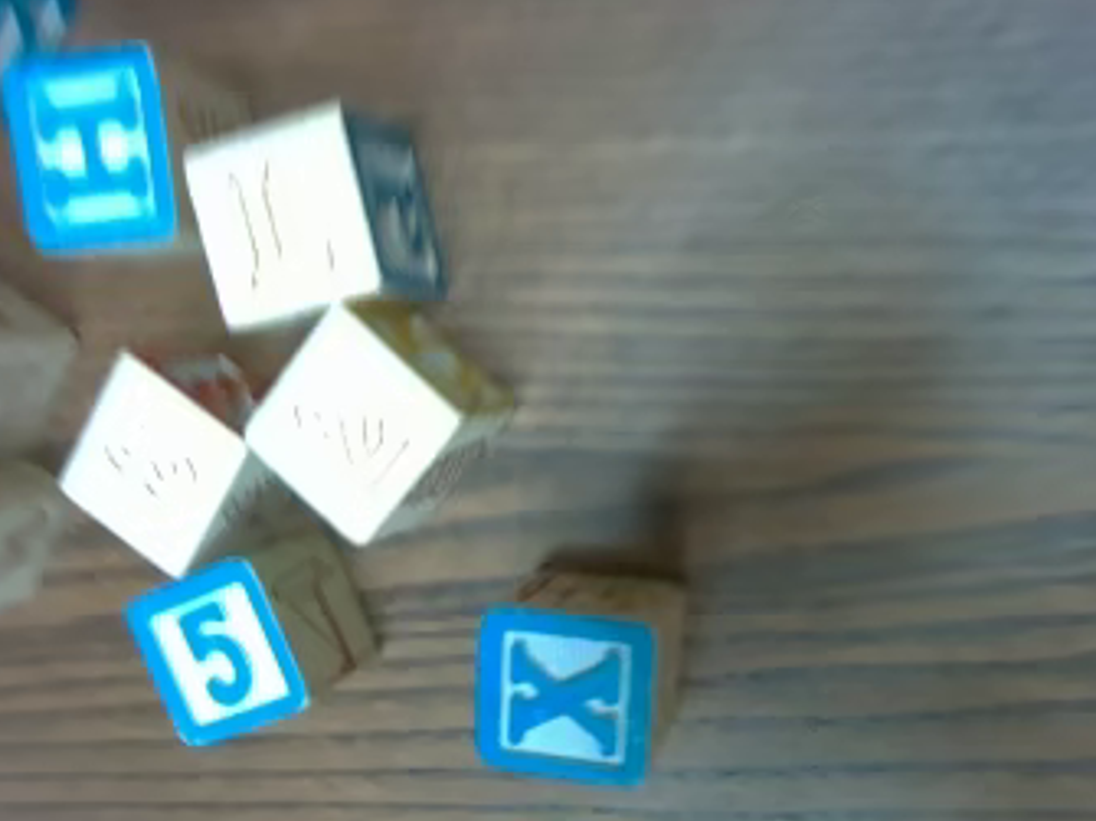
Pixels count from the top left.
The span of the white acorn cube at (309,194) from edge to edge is 4.0 centimeters.
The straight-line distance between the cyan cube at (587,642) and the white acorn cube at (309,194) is 8.7 centimeters.
